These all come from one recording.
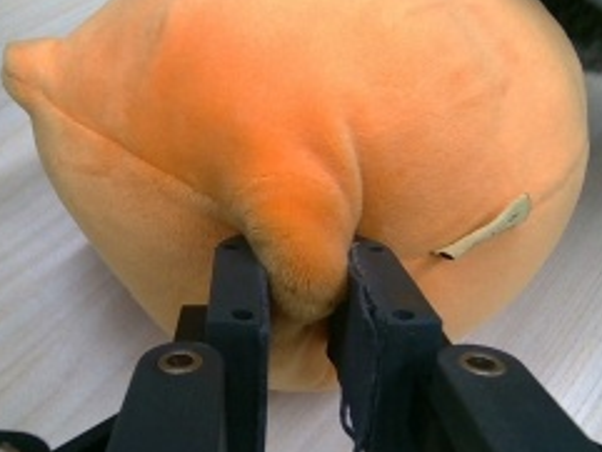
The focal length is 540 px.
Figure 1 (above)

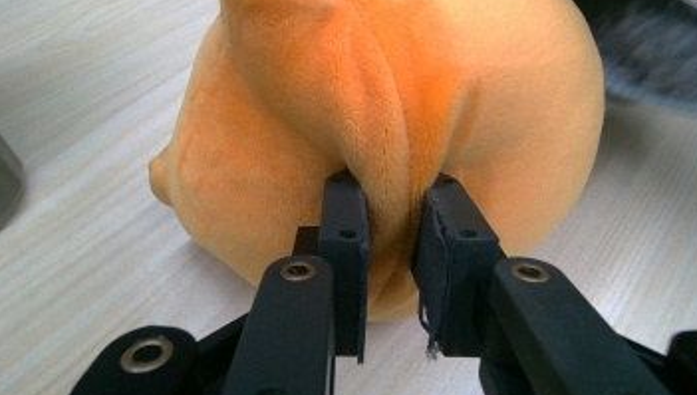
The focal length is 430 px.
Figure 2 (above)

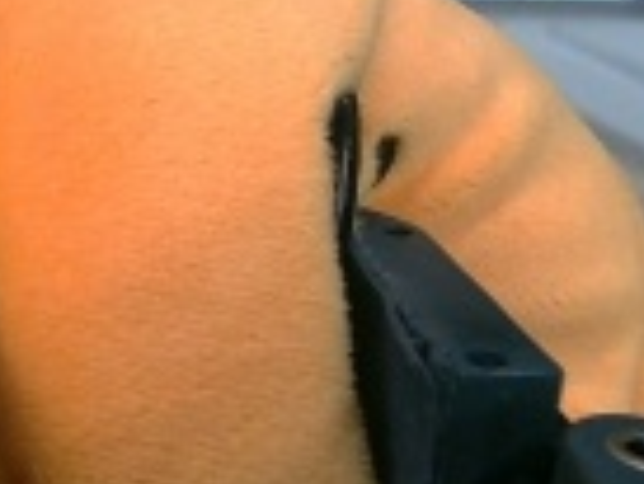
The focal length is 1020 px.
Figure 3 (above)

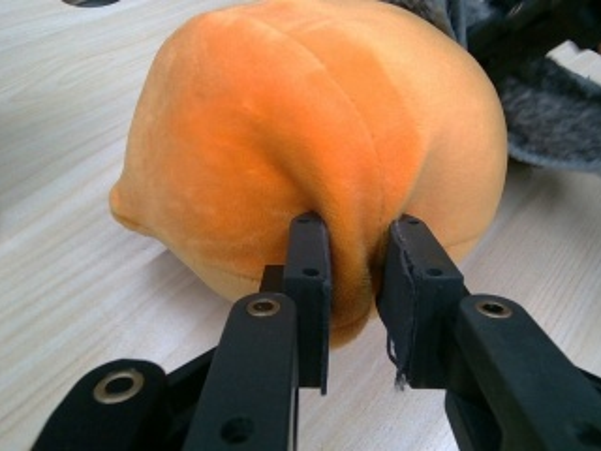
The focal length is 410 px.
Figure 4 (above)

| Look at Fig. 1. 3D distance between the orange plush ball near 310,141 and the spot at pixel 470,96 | 44 millimeters |
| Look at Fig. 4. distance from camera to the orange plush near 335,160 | 85 millimeters |
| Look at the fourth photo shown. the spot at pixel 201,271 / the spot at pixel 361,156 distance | 62 millimeters |
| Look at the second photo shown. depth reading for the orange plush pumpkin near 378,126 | 81 millimeters |
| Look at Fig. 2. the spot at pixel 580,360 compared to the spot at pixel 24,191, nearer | The spot at pixel 580,360 |
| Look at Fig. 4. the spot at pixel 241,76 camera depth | 90 millimeters |
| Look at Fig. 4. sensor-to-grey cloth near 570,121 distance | 162 millimeters |
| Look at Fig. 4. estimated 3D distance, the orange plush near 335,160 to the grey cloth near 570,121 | 133 millimeters |
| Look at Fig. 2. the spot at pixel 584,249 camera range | 190 millimeters |
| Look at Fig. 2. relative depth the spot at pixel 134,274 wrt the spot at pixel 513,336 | 109 millimeters |
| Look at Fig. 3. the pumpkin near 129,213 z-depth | 87 millimeters |
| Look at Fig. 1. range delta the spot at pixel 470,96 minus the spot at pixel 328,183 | 26 millimeters |
